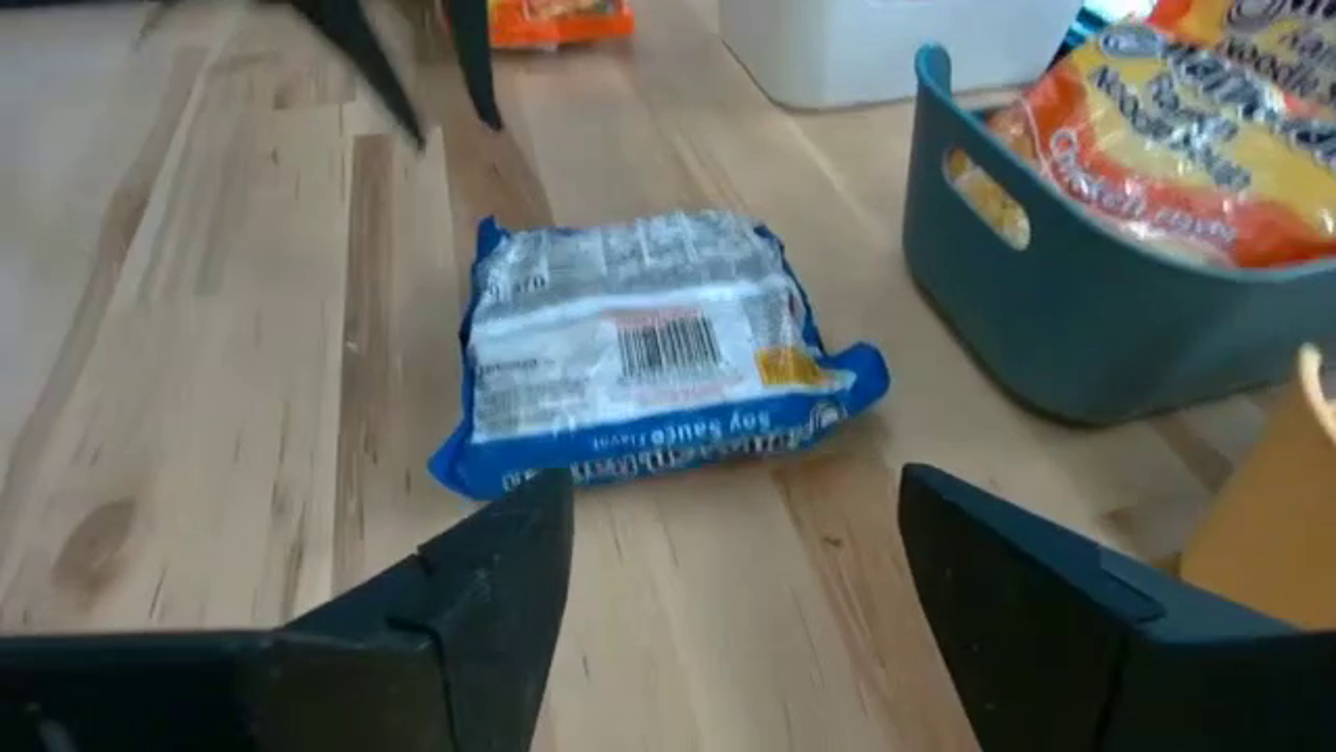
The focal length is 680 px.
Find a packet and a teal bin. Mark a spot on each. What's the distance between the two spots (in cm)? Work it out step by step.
Packet: at (652, 368), depth ≈ 20.7 cm
Teal bin: at (1115, 333), depth ≈ 18.8 cm
Offset across the image ≈ 13.1 cm
Depth offset = 20.7 - 18.8 = 1.9 cm
Distance = √(offset across the image² + depth offset²) = √(13.1² + 1.9²) = 13.2 cm
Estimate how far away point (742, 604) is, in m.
0.187
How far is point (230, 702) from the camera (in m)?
0.035
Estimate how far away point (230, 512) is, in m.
0.202
